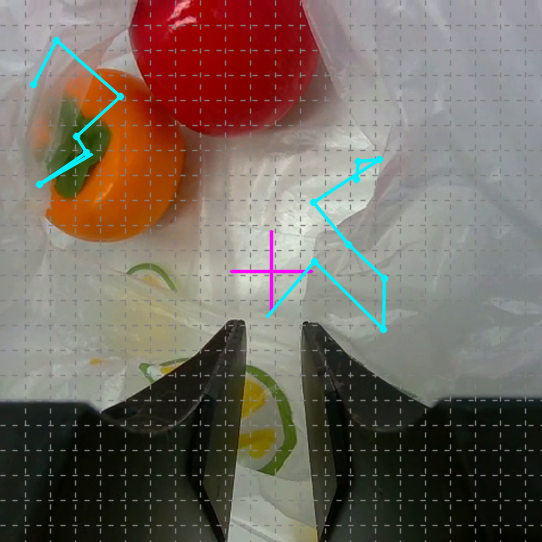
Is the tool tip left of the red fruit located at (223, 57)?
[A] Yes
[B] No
B
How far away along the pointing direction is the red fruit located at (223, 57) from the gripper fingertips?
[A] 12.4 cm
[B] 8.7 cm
B
